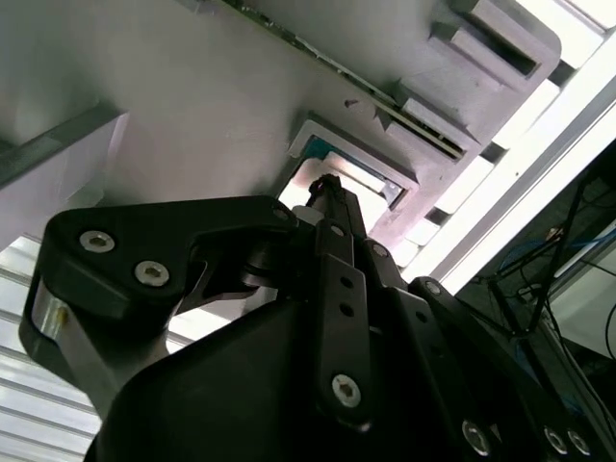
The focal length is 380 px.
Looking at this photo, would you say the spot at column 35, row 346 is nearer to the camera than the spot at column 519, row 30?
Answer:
Yes
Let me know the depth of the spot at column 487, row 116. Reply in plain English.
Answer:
The picture puts the spot at column 487, row 116 at a depth of 16.0 centimeters.
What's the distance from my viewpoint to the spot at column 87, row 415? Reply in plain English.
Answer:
The camera's distance to the spot at column 87, row 415 comes out to 31.0 centimeters.
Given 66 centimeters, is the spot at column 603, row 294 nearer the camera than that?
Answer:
No
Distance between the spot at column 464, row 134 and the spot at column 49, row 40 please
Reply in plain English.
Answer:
The distance separating the spot at column 464, row 134 and the spot at column 49, row 40 is roughly 16.8 centimeters.
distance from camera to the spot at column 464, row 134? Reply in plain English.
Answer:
As far as I can tell, the spot at column 464, row 134 is 14.0 centimeters from the camera.
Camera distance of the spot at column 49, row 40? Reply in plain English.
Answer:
In this image, the depth of the spot at column 49, row 40 is roughly 15.2 centimeters.
